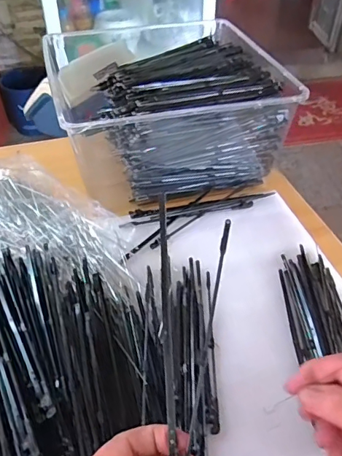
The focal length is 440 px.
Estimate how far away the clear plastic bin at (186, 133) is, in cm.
63.6
